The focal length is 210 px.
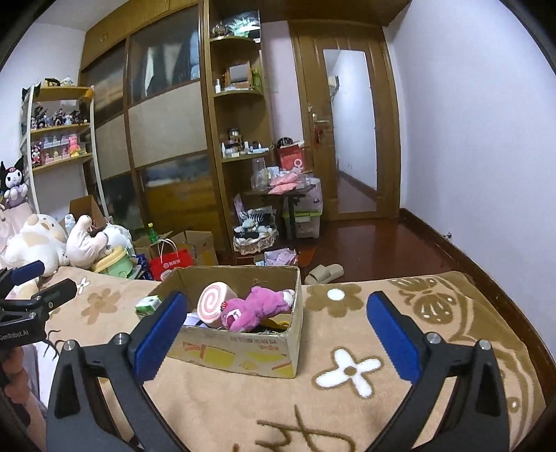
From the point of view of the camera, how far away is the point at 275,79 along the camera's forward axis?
60.59 inches

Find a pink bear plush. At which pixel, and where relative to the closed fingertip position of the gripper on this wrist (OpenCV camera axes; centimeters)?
[261,306], offset (-2.2, 6.1, 13.7)

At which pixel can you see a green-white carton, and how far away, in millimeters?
[149, 305], 252 millimeters

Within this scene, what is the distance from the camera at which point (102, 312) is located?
0.402m

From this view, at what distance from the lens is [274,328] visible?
28.7cm

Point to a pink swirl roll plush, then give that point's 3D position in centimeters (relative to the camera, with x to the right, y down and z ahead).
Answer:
(213, 303), at (-10.7, 12.0, 33.3)

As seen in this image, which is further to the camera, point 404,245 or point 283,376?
point 404,245

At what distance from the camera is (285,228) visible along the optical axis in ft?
5.527

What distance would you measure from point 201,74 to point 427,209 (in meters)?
1.969

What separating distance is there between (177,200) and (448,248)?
6.649 ft

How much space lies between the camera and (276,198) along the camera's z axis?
5.389ft

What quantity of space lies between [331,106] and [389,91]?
610mm

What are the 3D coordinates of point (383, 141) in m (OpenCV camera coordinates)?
(0.973, -0.822, 1.678)

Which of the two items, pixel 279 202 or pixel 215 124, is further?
pixel 279 202

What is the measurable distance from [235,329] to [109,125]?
6.247 feet

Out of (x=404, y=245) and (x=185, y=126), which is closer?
(x=185, y=126)

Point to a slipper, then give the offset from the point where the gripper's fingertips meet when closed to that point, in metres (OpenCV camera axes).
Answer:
[323,273], offset (0.250, 0.193, 0.999)

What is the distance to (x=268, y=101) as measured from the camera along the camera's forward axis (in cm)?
135.7

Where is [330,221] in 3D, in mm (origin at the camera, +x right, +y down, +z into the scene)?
(516, -89, 2018)

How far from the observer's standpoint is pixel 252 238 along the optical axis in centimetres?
132.9

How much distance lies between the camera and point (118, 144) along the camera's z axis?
4.124 ft
